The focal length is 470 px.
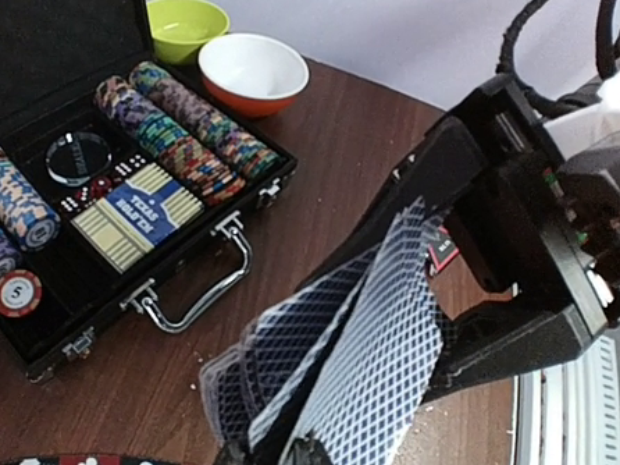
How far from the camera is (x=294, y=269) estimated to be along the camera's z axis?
1.312ft

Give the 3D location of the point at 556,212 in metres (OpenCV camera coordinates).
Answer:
(0.082, -0.006, 0.141)

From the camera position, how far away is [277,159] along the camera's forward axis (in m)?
0.416

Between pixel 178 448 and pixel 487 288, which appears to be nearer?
pixel 487 288

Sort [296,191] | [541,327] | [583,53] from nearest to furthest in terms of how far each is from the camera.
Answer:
1. [541,327]
2. [296,191]
3. [583,53]

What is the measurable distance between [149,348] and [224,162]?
175 mm

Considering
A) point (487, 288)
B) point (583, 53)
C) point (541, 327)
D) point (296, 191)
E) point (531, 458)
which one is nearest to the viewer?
point (541, 327)

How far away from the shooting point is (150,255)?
13.26 inches

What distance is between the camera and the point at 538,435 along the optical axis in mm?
368

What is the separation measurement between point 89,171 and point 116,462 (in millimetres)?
246

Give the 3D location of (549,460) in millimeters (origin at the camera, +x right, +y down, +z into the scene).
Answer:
(221, 205, 355)

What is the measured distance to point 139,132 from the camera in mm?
395

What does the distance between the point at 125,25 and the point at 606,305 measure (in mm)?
478

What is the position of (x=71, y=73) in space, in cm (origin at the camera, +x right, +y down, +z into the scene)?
(-23.3, -15.7, 40.0)

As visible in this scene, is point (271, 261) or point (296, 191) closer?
point (271, 261)

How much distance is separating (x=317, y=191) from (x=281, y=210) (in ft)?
0.156

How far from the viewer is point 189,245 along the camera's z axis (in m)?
0.349

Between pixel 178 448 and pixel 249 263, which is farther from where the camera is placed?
pixel 249 263

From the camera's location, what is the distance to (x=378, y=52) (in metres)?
0.625

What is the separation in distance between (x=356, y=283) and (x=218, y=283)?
239 mm

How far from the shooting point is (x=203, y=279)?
14.60 inches

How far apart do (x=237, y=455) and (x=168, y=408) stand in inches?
9.96

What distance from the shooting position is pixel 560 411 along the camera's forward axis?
38.8cm
